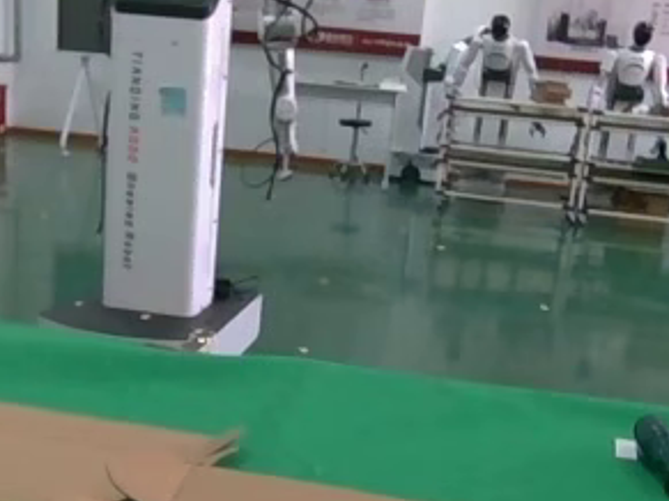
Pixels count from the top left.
**Question:** Is the distance from the camera to the spot at 477,364 smaller than the distance from the camera to the spot at 421,10? Reply YES or NO.
**Answer:** YES.

**Question:** Is the spot at 472,304 in excess of 6.2 m from the lens? Reply YES or NO.
**Answer:** NO.

**Question:** Of the spot at 433,401 and the spot at 637,76, which is a longer way from the camera?
**Answer:** spot at 637,76

**Question:** What's the distance from my viewpoint to the spot at 536,54? Measure in meters.
**Answer:** 6.47

